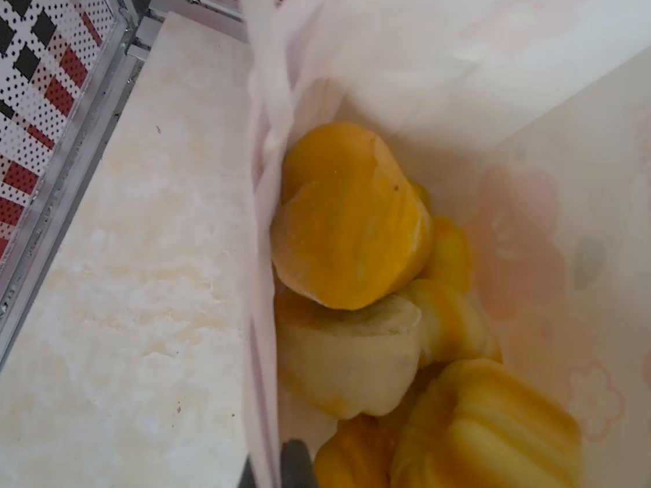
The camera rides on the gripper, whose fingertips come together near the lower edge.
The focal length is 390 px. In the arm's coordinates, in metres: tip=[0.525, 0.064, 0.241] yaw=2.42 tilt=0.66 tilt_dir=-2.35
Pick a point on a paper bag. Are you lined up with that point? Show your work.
Paper bag: pixel (555, 52)
Where the gripper would land if it went straight down: (259, 369)
Gap right in the image ≈ 0.086 m
Gap up in the image ≈ 0.109 m
Image right, in the arm's axes = (cos(yaw), sin(yaw)) = (cos(2.42), sin(2.42)) = (-0.751, 0.661)
Image up, in the arm's axes = (-sin(yaw), cos(yaw)) = (-0.661, -0.751)
Move = gap right × image right + gap up × image up = 0.086 × (-0.751, 0.661) + 0.109 × (-0.661, -0.751) = (-0.137, -0.025) m
Target = tip + move = (0.525, 0.064) + (-0.137, -0.025) = (0.388, 0.039) m
Distance to move = √((-0.137)² + (-0.025)²) = 0.139 m
Lined up (within 0.02 m)? 0.139 ≥ 0.02, so no
